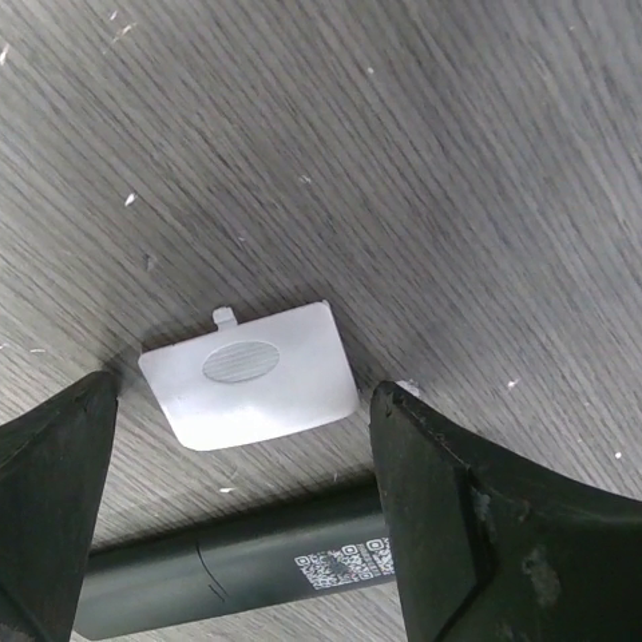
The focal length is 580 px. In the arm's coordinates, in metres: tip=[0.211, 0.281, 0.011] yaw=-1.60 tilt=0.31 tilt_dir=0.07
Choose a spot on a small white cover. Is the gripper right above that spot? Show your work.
Small white cover: pixel (269, 380)
Spot straight below the gripper: (238, 388)
Error right in the image: about 0.008 m
Error up in the image: about 0.005 m
Image right, in the arm's axes = (cos(yaw), sin(yaw)) = (cos(-1.60), sin(-1.60)) = (-0.029, -1.000)
Image up, in the arm's axes = (-sin(yaw), cos(yaw)) = (1.000, -0.029)
Move = error right * image right + error up * image up = 0.008 * (-0.029, -1.000) + 0.005 * (1.000, -0.029) = (0.005, -0.008) m
Goal = tip + move = (0.211, 0.281) + (0.005, -0.008) = (0.216, 0.273) m
Distance to move = sqrt(0.005^2 + (-0.008)^2) = 0.009 m
Lined up (within 0.02 m)? 0.009 < 0.02, so yes
